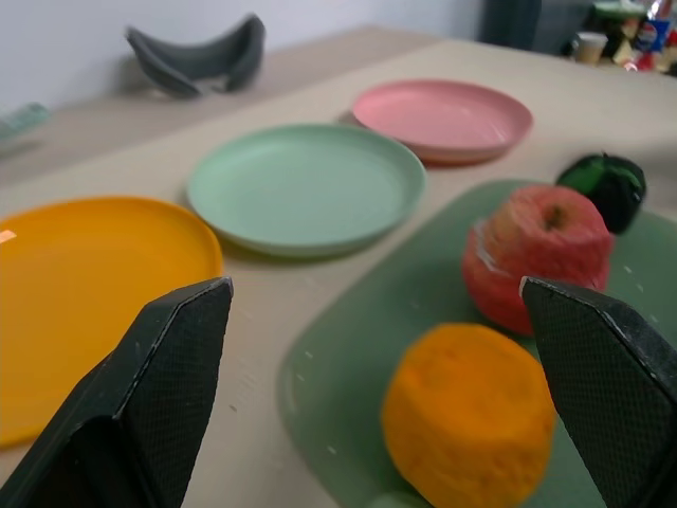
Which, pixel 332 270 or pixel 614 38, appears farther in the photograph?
pixel 614 38

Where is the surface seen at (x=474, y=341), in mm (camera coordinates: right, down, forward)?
(51, 32, 157)

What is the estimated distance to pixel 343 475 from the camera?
0.173m

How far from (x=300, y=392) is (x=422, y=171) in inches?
8.30

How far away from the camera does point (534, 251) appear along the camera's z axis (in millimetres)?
197

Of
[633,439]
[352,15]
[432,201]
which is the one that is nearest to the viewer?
[633,439]

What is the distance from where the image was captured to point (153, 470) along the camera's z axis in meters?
0.062

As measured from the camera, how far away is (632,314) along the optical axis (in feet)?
0.235

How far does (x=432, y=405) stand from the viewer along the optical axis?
141 millimetres

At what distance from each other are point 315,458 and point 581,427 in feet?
0.421

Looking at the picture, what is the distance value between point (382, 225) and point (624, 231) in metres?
0.163

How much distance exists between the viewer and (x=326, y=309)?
0.249 m

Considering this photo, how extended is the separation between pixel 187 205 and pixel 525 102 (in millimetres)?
433

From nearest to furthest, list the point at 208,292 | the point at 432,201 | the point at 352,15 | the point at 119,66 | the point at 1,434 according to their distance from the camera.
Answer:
the point at 208,292 < the point at 1,434 < the point at 432,201 < the point at 119,66 < the point at 352,15

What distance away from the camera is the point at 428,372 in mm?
148

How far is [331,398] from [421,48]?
2.324 ft

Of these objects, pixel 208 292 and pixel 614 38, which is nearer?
pixel 208 292

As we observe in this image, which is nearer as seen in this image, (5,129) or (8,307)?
(8,307)

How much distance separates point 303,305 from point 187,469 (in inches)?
7.16

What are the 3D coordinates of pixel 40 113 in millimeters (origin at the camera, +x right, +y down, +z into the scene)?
(-299, -142, 411)

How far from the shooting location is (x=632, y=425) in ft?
0.211

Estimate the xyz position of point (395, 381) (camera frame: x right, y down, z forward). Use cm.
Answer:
(2.1, 4.7, 15.5)

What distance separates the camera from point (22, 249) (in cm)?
29.0
